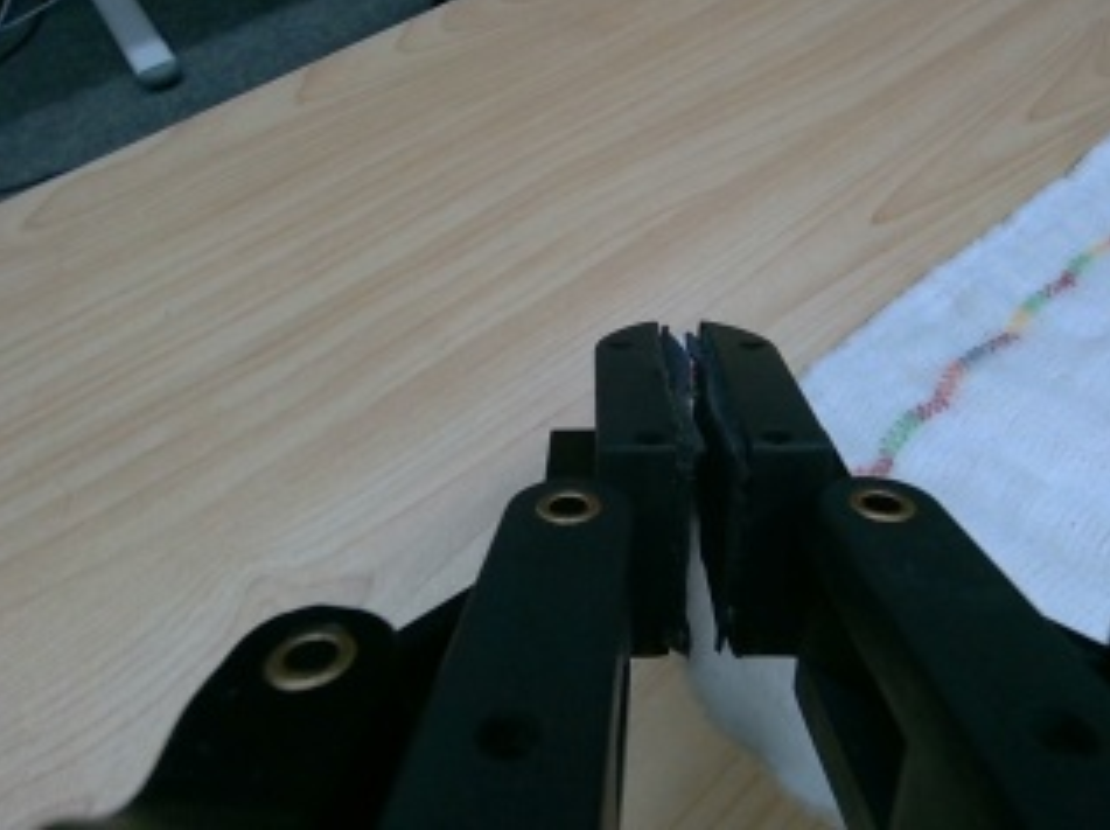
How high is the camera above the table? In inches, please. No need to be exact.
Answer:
7
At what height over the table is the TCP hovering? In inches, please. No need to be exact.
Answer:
3
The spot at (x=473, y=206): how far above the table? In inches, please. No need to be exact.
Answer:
0
